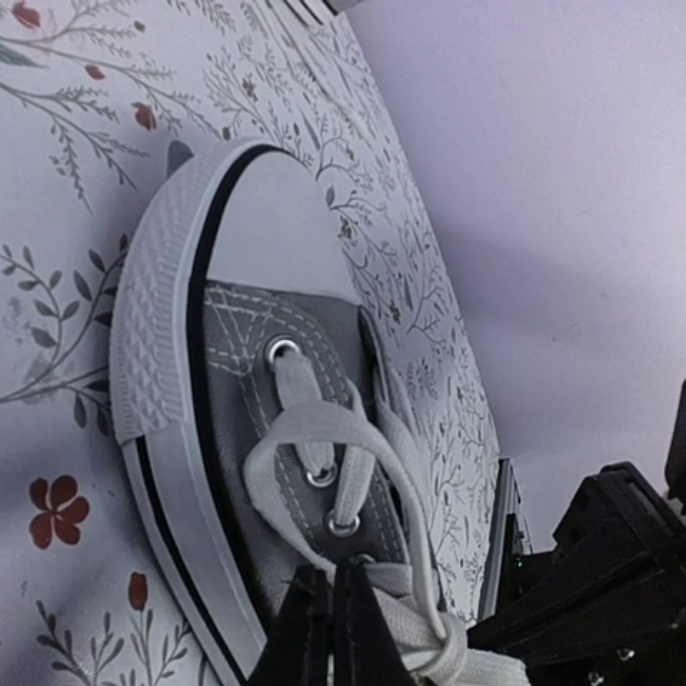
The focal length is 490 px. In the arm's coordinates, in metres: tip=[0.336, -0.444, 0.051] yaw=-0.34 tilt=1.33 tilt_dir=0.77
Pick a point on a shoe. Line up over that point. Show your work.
Shoe: pixel (265, 428)
Going straight down, the gripper lands at: (253, 585)
Offset right in the image ≈ -0.009 m, ignoring height (the point only appears right of the landing spot because of the viewpoint)
Offset up in the image ≈ 0.035 m
Image right, in the arm's axes = (cos(yaw), sin(yaw)) = (cos(-0.34), sin(-0.34)) = (0.943, -0.333)
Image up, in the arm's axes = (-sin(yaw), cos(yaw)) = (0.333, 0.943)
Move = offset right × image right + offset up × image up = -0.009 × (0.943, -0.333) + 0.035 × (0.333, 0.943) = (0.003, 0.036) m
Goal = tip + move = (0.336, -0.444) + (0.003, 0.036) = (0.339, -0.408) m
Length of the move = √(0.003² + 0.036²) = 0.036 m
Already lined up (within 0.02 m)? 0.036 ≥ 0.02, so no
